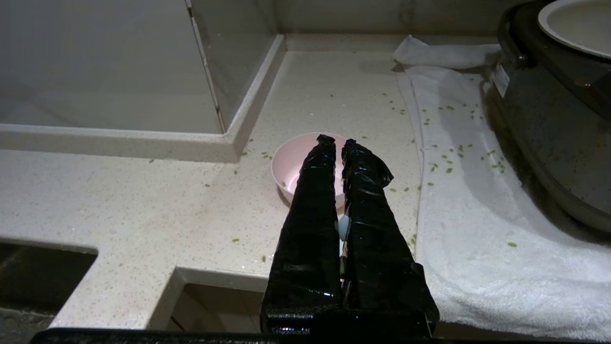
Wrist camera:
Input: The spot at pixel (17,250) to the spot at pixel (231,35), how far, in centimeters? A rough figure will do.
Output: 43 centimeters
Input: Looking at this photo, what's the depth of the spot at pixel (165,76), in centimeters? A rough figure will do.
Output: 40 centimeters
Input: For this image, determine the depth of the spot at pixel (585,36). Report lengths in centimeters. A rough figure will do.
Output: 47 centimeters
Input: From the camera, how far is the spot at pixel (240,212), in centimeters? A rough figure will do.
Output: 41 centimeters
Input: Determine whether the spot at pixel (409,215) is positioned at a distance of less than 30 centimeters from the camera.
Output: no
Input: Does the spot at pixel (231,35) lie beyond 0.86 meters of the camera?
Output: no
